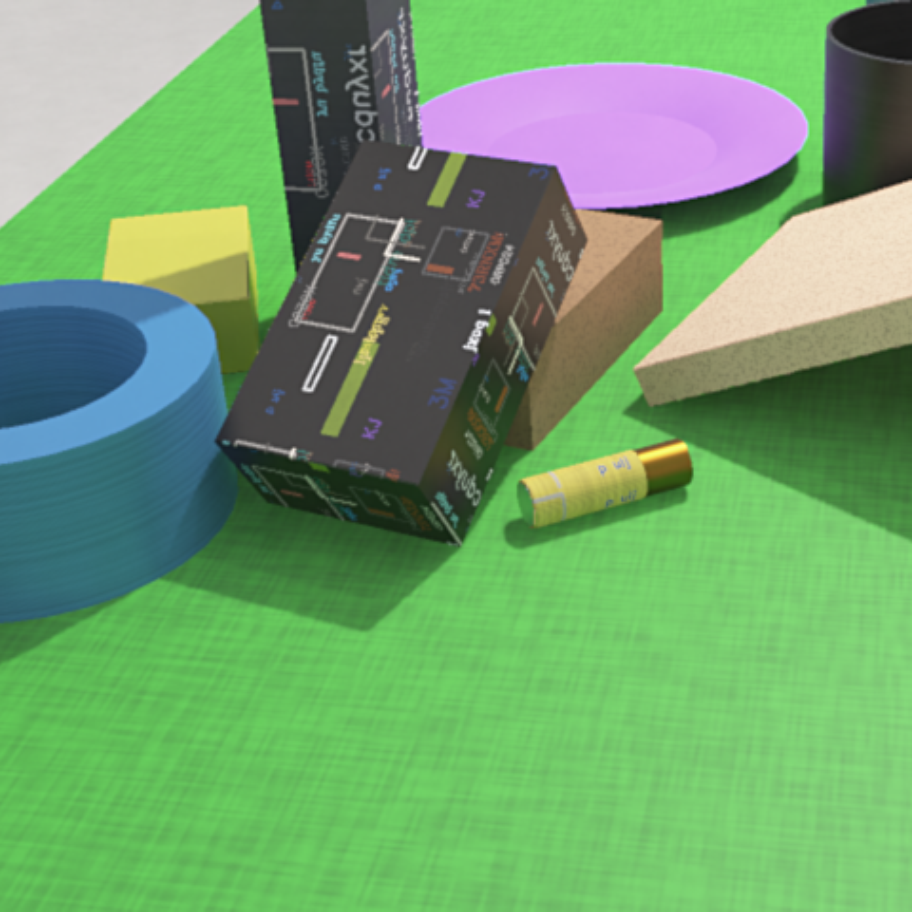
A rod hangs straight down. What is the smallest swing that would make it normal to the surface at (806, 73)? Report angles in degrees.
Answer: Approx. 0°.
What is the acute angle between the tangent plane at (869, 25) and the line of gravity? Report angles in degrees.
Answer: Approx. 0°.
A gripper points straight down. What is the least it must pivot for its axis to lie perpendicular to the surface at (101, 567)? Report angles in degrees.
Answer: Approx. 90°.
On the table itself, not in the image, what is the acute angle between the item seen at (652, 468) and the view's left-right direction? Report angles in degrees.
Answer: Approx. 21°.
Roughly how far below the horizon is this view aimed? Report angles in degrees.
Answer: Approx. 30°.
